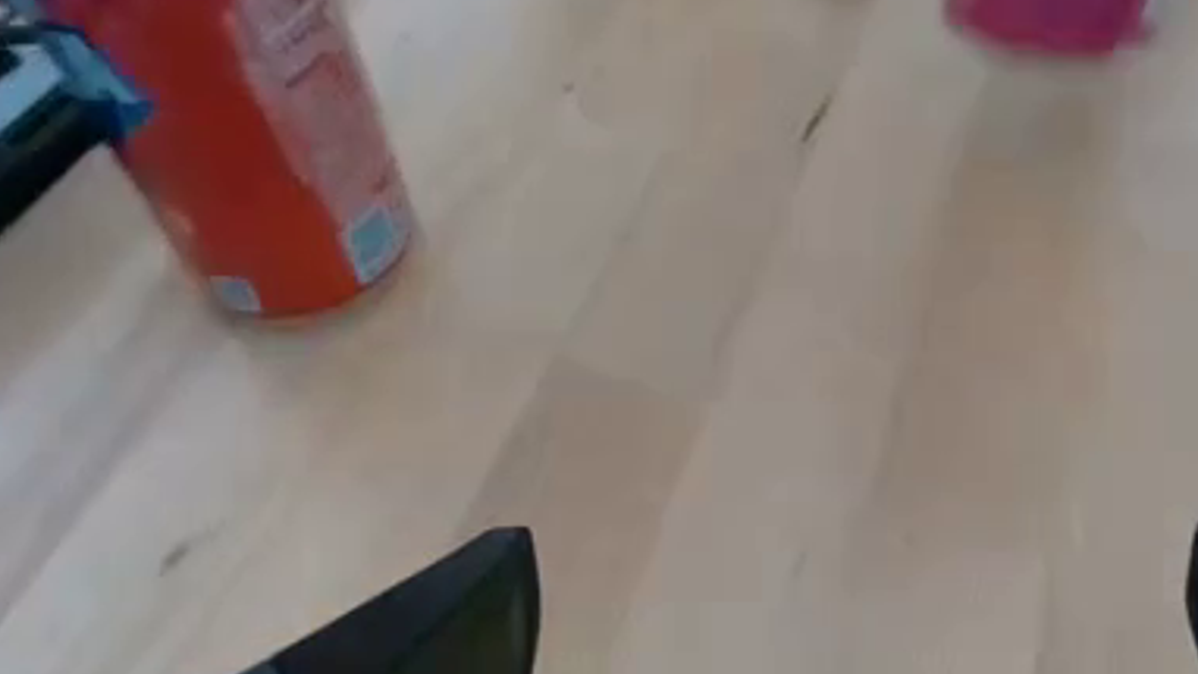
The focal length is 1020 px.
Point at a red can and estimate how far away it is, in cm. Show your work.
Position in the image: (214, 105)
Endpoints: (86, 105), (344, 18)
Size in pixels = √((344 − 86)² + (105 − 18)²) = 272 px
Physical size ≈ 6.0 cm
Depth = focal length × physical size / size in pixels = 1020 × 6.0 / 272 = 22.5 cm
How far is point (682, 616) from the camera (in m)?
0.238
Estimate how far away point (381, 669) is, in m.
0.074
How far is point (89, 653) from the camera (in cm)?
23.0
